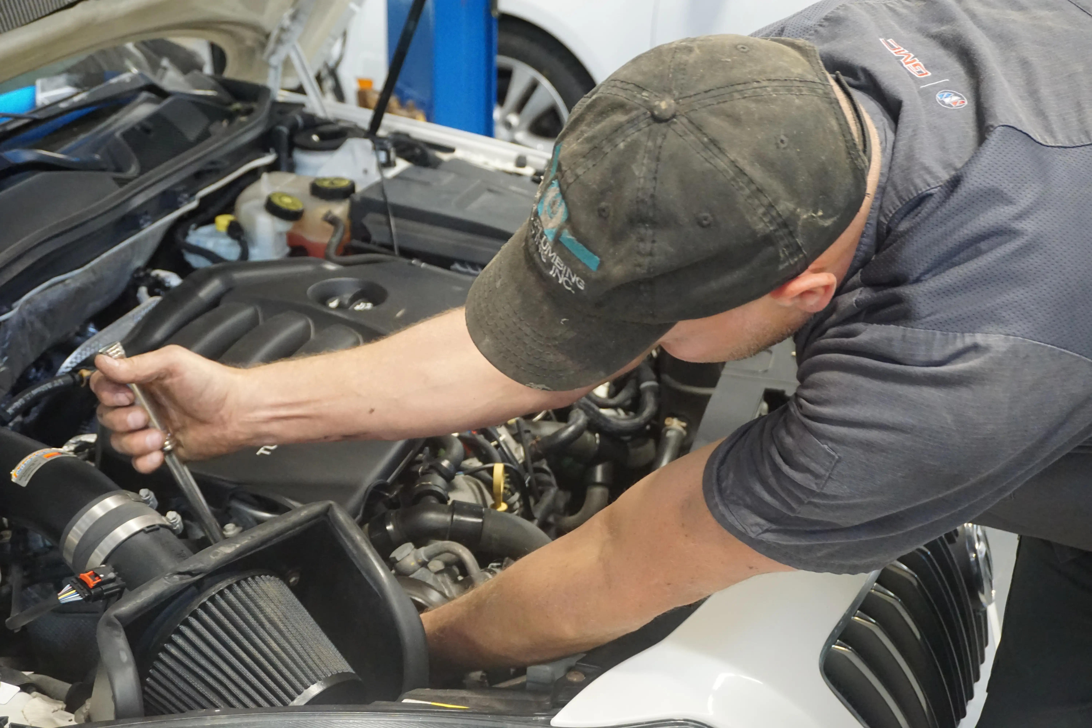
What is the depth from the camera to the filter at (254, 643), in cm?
118.2
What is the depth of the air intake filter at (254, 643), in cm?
118.2
